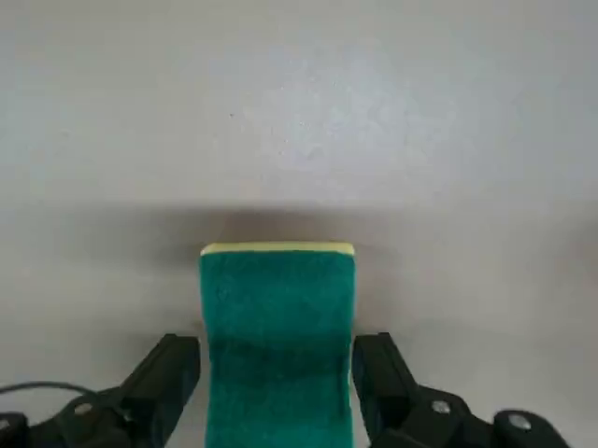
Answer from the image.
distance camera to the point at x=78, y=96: 16.6cm.
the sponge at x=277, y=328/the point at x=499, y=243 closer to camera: The sponge at x=277, y=328.
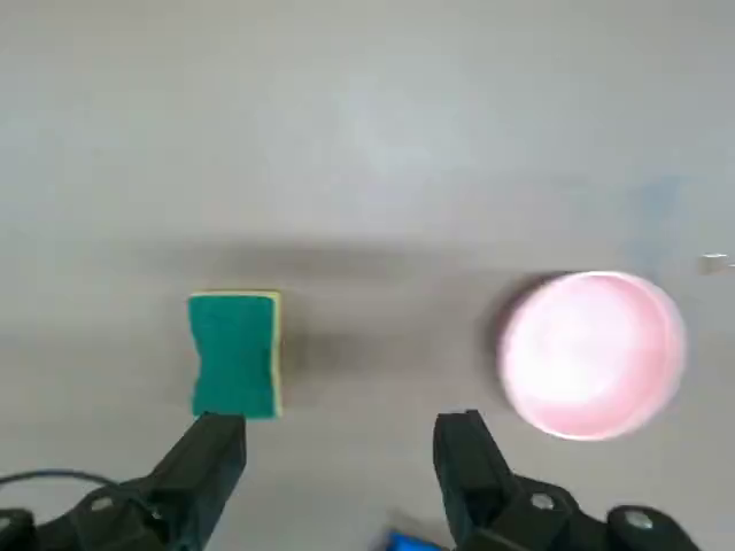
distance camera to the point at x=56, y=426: 38.9cm.
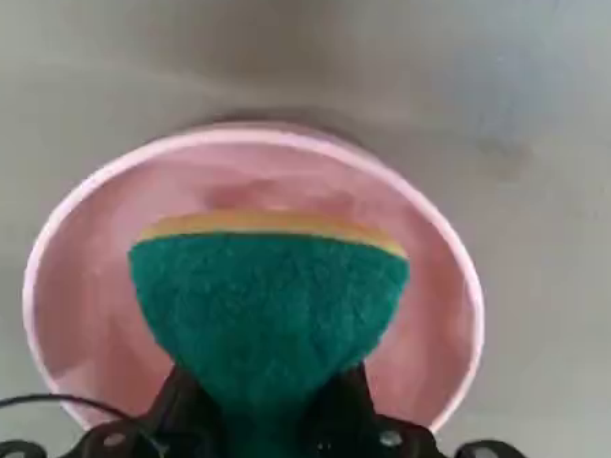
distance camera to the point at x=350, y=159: 12.8cm.
